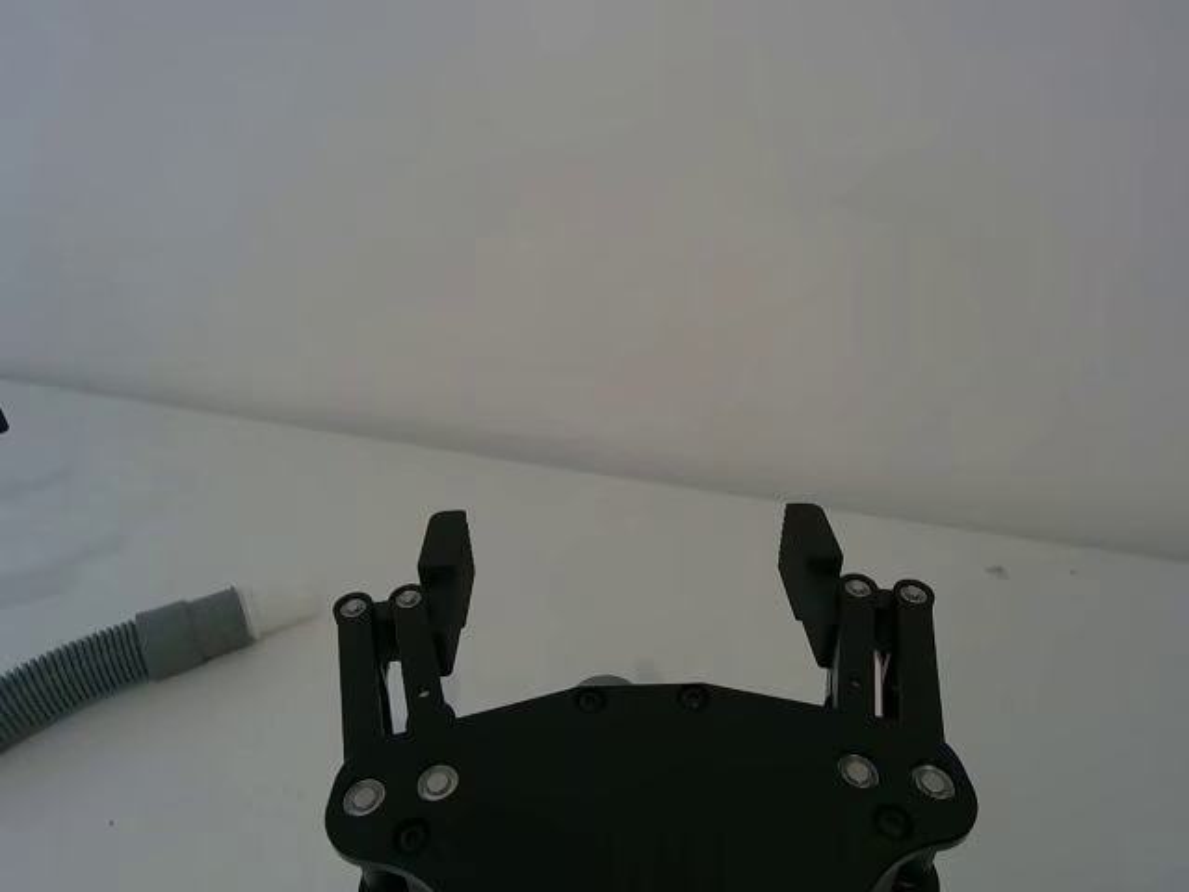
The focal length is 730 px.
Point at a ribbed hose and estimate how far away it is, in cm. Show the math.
Location: (112, 655)
Edge pixels: (102, 631), (127, 687)
Size in pixels = sqrt((127 - 102)^2 + (687 - 631)^2) = 61 px
Actual size: about 2.4 cm
Depth = focal length * actual size / size in pixels = 730 * 2.4 / 61 = 28.7 cm
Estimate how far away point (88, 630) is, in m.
0.322
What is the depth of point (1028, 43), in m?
0.319
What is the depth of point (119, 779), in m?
0.263
